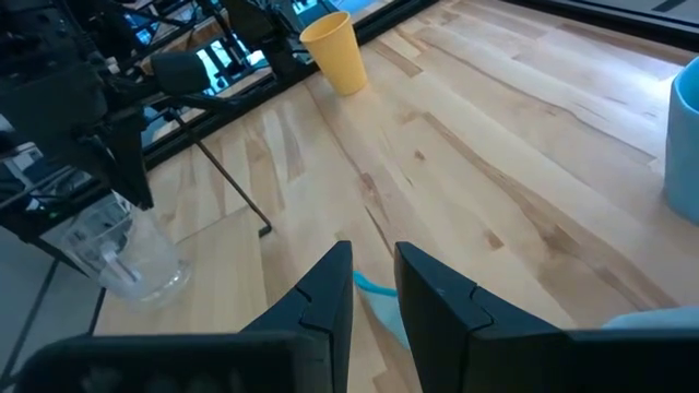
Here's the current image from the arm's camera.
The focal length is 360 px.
- fingertips to the light blue cloth at (379,295), forward component along the gripper's pointing direction only?
1: 27.0 centimetres
2: 16.2 centimetres
3: 9.7 centimetres
- 2
- How far does the TCP still need to travel forward to reach the level of the light blue mug?
1: 2.8 centimetres
2: 12.2 centimetres
3: 1.3 centimetres
4: 5.8 centimetres
- 2
- In which direction and by how much should the end effector translate sideways to align with the light blue mug?
1: left: 19.3 centimetres
2: right: 19.3 centimetres
- 2
- Find the gripper-frame vertical offset from the pointing axis to the light blue cloth at (379,295).
1: up: 13.3 centimetres
2: down: 13.3 centimetres
- 2
